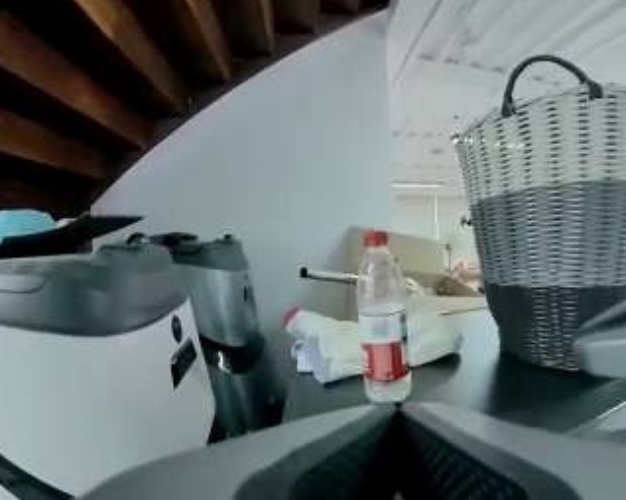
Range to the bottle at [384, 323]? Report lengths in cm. I'd say 34.8 centimeters.
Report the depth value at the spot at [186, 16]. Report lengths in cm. About 96.6 centimeters from the camera.
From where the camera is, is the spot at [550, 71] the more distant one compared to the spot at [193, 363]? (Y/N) Y
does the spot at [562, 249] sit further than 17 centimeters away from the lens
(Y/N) Y
